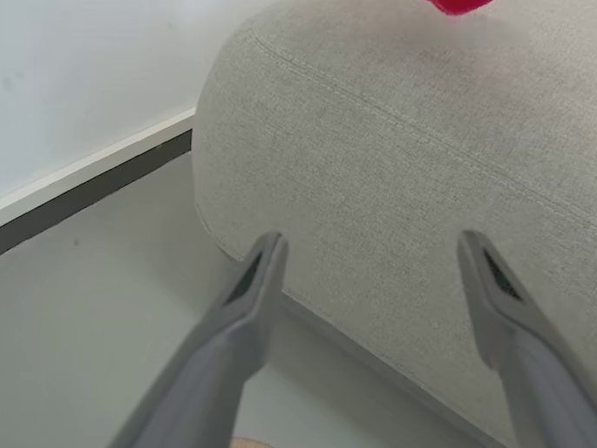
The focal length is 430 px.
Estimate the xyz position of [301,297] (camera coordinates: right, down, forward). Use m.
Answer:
(0.004, 0.072, 0.423)

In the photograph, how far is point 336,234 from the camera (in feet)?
1.13

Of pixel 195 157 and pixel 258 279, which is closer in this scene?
pixel 258 279

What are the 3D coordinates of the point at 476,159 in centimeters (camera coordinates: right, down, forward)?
(12.2, -4.5, 27.8)

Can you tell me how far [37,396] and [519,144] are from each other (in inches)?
19.52

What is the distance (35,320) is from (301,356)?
29.4cm

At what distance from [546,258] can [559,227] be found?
0.02 m

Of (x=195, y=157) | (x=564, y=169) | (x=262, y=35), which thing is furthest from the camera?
(x=195, y=157)

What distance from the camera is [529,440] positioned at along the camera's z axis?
0.212 feet

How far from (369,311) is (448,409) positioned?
0.13 meters

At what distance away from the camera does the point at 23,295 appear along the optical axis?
1.716 feet

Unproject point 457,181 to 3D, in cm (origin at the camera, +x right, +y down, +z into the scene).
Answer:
(10.9, -2.9, 28.0)

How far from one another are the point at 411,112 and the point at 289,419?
34.3 cm

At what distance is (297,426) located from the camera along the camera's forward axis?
0.46 m

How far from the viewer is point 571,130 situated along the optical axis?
0.28m

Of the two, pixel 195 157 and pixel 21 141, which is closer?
pixel 195 157

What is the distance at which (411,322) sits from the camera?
0.34m

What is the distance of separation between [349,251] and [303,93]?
0.13 m

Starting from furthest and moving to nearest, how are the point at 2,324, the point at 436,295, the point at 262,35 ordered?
the point at 2,324, the point at 262,35, the point at 436,295

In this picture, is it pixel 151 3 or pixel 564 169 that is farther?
pixel 151 3

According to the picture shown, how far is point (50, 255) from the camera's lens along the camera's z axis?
1.851 ft

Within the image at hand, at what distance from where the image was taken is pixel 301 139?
32.9 cm

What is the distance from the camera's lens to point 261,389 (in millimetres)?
478
